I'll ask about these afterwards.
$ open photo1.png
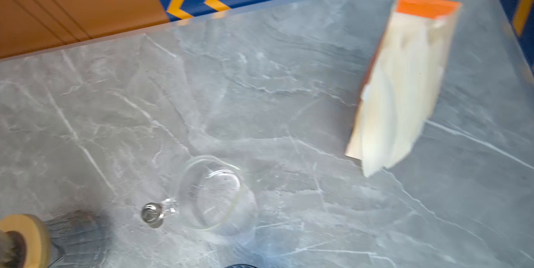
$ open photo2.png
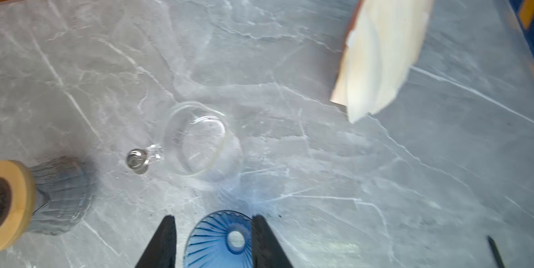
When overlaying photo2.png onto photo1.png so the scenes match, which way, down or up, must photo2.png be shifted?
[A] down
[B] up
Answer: [A]
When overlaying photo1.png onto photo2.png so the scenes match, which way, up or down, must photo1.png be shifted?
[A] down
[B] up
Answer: [B]
